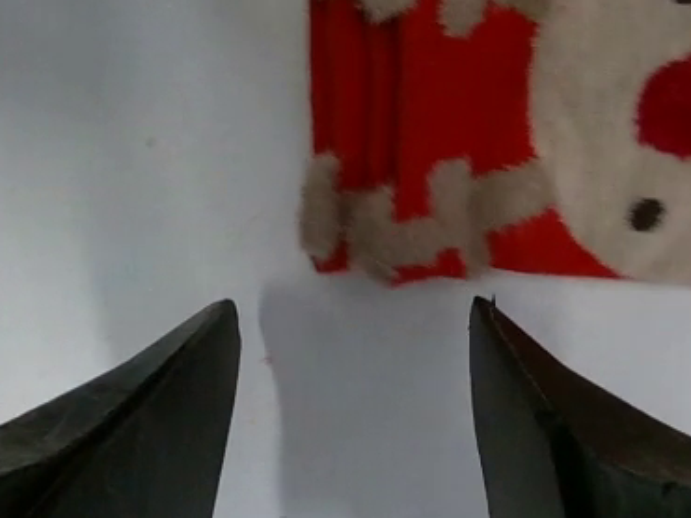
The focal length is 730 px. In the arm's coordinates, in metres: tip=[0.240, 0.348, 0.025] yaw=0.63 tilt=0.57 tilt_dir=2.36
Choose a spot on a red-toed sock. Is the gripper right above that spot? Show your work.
Red-toed sock: pixel (608, 54)
Where the gripper would land: (358, 295)
Error right in the picture: about 0.046 m
Error up in the picture: about 0.053 m
Picture right, in the arm's axes = (cos(yaw), sin(yaw)) = (cos(0.63), sin(0.63)) = (0.808, 0.589)
Picture up, in the arm's axes = (-sin(yaw), cos(yaw)) = (-0.589, 0.808)
Move = error right * picture right + error up * picture up = 0.046 * (0.808, 0.589) + 0.053 * (-0.589, 0.808) = (0.006, 0.070) m
Target = tip + move = (0.240, 0.348) + (0.006, 0.070) = (0.246, 0.418) m
Distance to move = sqrt(0.006^2 + 0.070^2) = 0.070 m
Lined up (within 0.02 m)? 0.070 >= 0.02, so no
